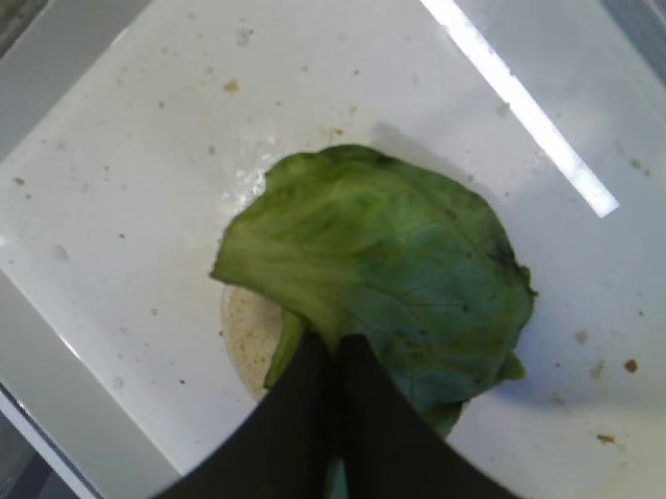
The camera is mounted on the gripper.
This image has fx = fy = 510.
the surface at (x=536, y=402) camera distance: 6.6in
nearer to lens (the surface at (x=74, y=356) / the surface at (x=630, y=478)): The surface at (x=630, y=478)
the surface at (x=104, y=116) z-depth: 6.8in
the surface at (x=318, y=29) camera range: 6.2in
